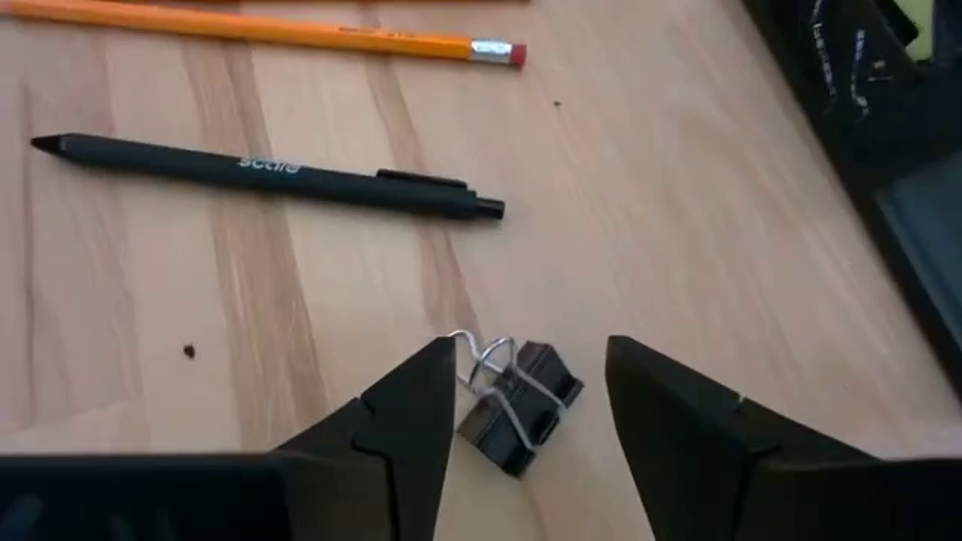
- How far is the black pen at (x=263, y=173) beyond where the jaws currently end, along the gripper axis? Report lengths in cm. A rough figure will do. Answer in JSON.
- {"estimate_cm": 5}
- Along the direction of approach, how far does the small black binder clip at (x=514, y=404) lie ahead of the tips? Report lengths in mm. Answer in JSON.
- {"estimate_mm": 12}
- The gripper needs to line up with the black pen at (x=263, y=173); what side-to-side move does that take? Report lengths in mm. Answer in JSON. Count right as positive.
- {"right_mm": -78}
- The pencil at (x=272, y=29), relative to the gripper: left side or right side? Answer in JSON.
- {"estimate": "left"}
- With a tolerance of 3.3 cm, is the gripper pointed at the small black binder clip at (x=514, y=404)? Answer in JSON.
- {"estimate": true}
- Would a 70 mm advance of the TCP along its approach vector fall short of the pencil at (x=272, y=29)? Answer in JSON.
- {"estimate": true}
